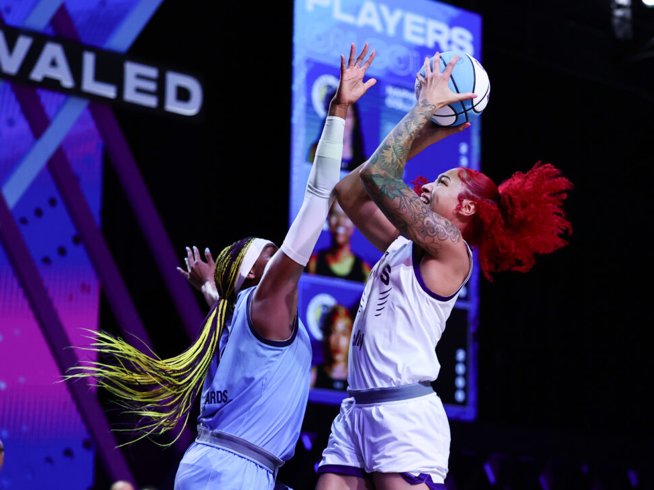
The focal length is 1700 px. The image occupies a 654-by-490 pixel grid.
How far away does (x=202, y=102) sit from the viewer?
13.5 meters

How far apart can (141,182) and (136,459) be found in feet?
6.95

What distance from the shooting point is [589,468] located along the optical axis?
15677 millimetres

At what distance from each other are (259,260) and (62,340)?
5886mm

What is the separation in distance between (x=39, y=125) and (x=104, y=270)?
1.14 m

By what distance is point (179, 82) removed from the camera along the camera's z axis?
43.8 ft

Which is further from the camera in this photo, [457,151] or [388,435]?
[457,151]

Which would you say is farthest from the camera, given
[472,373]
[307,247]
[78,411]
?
[472,373]

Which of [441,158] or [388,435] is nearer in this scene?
[388,435]

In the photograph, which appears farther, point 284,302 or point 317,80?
point 317,80

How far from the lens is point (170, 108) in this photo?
1322cm

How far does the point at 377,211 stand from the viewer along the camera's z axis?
21.4 feet

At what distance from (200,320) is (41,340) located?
1.37m

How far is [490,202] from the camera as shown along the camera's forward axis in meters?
6.19

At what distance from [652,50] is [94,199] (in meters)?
8.48

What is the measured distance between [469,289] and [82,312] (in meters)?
3.66

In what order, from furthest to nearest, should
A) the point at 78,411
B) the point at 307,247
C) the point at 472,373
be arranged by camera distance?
the point at 472,373 → the point at 78,411 → the point at 307,247

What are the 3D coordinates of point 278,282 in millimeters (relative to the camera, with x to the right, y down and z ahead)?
(-157, 122, 5547)

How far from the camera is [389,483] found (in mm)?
5414

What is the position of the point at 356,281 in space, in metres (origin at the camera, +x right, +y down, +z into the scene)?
(0.23, 0.28, 13.12)

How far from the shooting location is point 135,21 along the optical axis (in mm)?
13095

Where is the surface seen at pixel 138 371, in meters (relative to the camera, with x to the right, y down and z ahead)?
(-0.70, 0.47, 6.34)

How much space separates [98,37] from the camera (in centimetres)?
1283
